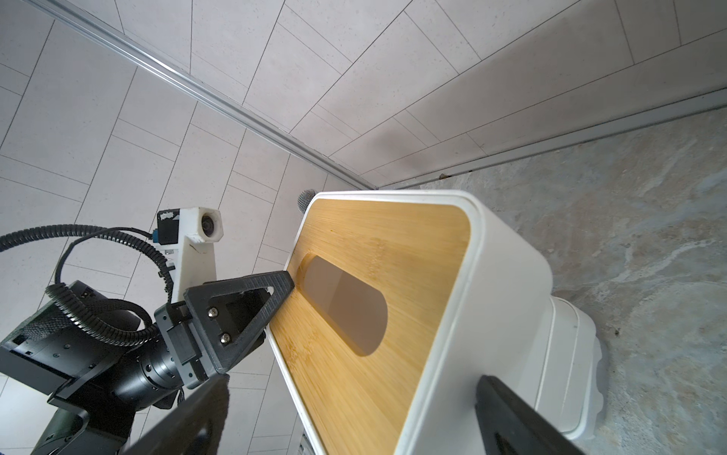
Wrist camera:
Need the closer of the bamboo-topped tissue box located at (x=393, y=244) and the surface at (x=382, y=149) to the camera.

the bamboo-topped tissue box located at (x=393, y=244)

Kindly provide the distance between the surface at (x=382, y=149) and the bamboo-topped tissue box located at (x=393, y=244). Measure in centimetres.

59.5 centimetres

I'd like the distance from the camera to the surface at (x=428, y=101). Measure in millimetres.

472 millimetres

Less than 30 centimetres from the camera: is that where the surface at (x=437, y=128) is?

no

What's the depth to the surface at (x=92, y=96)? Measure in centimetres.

53.7 centimetres

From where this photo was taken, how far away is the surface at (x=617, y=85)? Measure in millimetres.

340 millimetres

